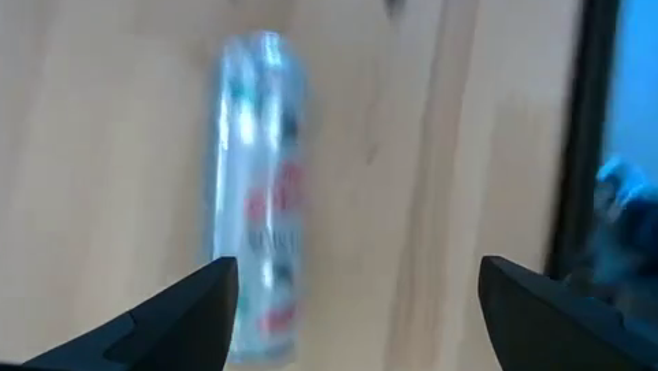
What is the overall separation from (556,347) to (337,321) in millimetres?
206

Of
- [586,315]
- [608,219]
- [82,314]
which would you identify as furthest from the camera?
[608,219]

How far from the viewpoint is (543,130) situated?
303mm

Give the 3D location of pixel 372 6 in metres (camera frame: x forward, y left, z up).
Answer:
(0.293, -0.028, 0.117)

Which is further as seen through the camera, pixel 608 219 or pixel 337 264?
pixel 608 219

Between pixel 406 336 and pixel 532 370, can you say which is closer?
pixel 532 370

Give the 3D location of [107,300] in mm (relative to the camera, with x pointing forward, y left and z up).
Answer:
(254, 131, -68)

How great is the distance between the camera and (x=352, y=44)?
0.949ft

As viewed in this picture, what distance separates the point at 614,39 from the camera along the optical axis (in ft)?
1.039

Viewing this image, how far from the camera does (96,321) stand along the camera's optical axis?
0.252m

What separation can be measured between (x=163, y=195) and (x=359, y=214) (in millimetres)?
121

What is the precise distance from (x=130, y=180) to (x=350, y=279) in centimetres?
14.7

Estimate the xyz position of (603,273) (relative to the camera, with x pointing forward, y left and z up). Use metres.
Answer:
(0.292, -0.180, -0.057)

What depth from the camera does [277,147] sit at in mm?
247

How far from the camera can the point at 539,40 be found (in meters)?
0.308

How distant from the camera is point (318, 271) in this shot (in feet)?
0.895

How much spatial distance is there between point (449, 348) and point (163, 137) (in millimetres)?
222

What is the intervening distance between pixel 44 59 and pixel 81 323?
0.526ft

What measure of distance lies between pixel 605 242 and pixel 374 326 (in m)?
0.165

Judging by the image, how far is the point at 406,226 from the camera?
11.15 inches

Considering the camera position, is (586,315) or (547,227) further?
(547,227)

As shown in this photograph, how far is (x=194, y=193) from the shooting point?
0.875ft

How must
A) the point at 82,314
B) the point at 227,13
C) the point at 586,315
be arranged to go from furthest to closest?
the point at 227,13, the point at 82,314, the point at 586,315
